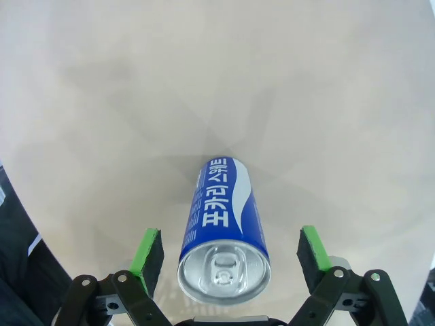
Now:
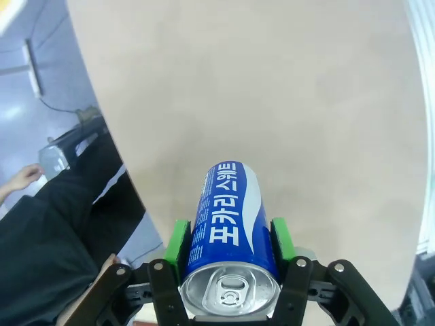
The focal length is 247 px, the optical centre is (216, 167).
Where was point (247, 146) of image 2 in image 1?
hidden
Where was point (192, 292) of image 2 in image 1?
moved
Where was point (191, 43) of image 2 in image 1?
[95, 31]
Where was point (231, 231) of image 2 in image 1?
moved
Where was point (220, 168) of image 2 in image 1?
moved
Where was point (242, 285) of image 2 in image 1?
moved
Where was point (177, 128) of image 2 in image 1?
[85, 173]
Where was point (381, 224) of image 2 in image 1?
[391, 269]
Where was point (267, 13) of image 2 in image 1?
out of view
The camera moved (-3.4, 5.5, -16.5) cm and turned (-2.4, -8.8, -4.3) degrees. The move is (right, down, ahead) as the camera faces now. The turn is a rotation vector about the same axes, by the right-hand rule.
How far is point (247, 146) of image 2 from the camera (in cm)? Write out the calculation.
Match in image 1: hidden, so can't triangulate
Depth ≈ 41.7 cm
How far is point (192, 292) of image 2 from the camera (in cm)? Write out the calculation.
Match in image 1: it moved, so can't triangulate
Depth ≈ 10.8 cm
